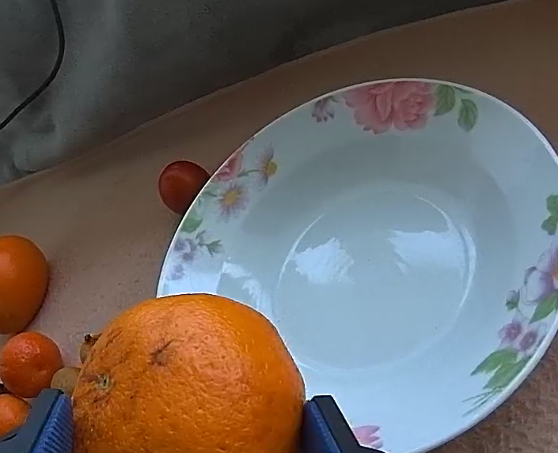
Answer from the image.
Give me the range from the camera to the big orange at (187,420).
Approx. 9.7 cm
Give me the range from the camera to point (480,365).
Approx. 14.0 cm
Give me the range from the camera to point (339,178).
Approx. 23.5 cm
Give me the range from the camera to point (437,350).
Approx. 16.5 cm
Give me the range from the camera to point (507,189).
Approx. 17.6 cm
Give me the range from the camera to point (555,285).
Approx. 13.5 cm
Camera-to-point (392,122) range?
Approx. 22.5 cm
